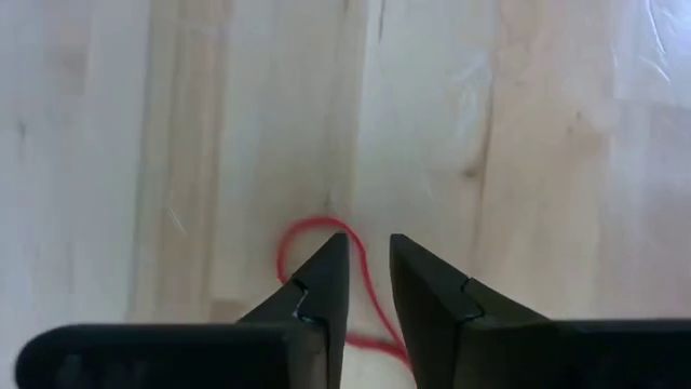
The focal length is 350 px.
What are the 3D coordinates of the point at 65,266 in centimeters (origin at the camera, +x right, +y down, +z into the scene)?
(-8.9, 2.4, 11.1)

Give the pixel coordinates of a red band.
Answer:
[313,229]

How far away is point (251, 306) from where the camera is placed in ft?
0.380

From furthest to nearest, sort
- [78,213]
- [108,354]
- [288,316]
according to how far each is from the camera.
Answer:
[78,213] → [288,316] → [108,354]

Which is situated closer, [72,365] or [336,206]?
[72,365]

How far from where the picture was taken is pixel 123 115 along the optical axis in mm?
111

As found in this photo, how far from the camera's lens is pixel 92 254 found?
0.111 meters

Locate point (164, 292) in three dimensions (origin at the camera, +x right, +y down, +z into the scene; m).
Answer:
(-0.058, 0.032, 0.114)

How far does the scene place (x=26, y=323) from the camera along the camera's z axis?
11.0 centimetres

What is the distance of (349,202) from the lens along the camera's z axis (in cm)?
11.7

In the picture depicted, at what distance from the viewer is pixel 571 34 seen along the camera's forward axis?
0.122 metres

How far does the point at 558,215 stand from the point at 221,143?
118mm

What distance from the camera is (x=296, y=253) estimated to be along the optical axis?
116 mm

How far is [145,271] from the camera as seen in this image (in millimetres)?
113

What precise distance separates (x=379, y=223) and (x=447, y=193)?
2.5 centimetres

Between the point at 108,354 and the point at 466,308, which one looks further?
the point at 466,308

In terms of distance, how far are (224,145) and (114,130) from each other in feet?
0.113

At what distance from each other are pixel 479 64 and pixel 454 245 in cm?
6.3
